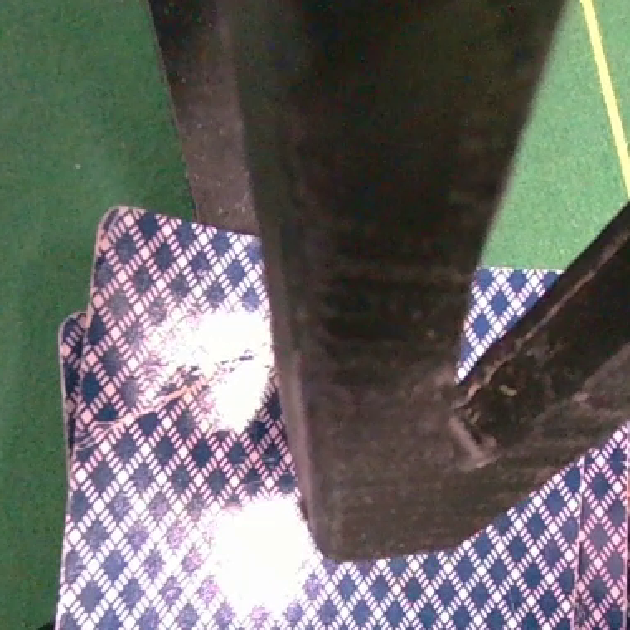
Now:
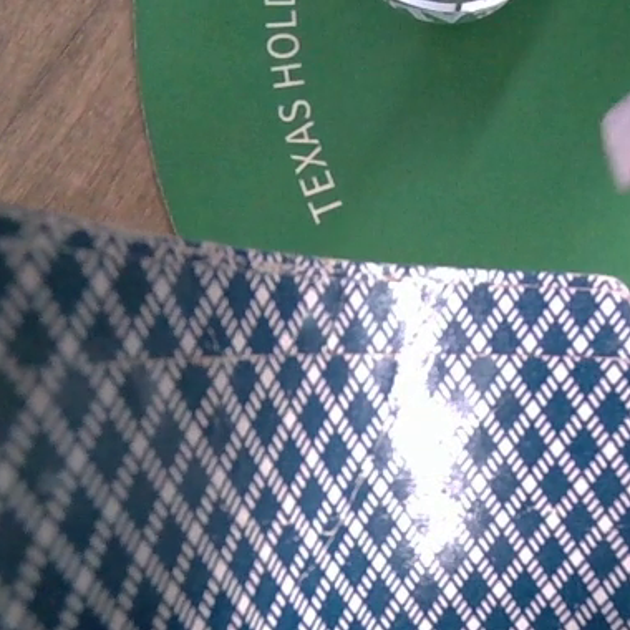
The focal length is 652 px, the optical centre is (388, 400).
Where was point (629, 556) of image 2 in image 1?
moved
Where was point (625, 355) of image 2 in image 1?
moved
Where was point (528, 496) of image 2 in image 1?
moved
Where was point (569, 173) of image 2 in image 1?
hidden
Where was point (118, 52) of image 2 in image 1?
out of view
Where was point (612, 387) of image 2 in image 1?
moved
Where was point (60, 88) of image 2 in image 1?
out of view
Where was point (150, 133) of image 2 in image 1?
out of view
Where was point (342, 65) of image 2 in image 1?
out of view
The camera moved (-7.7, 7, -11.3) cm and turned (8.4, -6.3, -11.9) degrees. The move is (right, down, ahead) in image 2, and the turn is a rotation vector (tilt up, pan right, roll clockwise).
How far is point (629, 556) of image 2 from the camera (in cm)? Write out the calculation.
Same point in image 1: it moved, so can't triangulate
Estimated depth ~ 5.6 cm
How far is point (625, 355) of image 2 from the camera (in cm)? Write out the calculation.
Same point in image 1: it moved, so can't triangulate
Estimated depth ~ 5.5 cm
